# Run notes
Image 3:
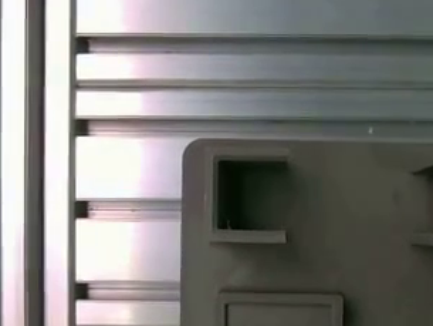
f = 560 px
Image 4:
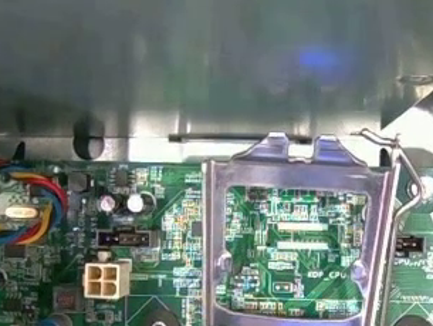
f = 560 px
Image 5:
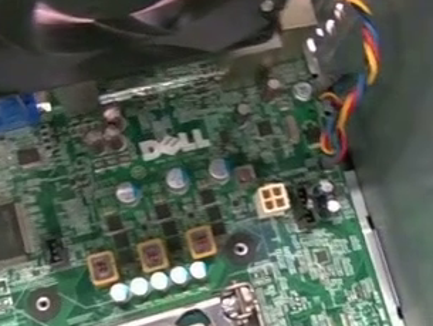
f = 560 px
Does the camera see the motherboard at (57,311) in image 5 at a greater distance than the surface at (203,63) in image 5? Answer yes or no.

no

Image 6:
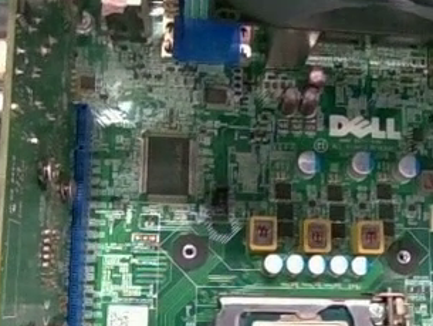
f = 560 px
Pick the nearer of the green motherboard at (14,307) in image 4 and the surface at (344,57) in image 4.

Should be the surface at (344,57) in image 4.

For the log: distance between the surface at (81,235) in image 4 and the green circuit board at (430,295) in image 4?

approx 10.6cm

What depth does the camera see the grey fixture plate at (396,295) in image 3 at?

Its depth is about 25.5cm.

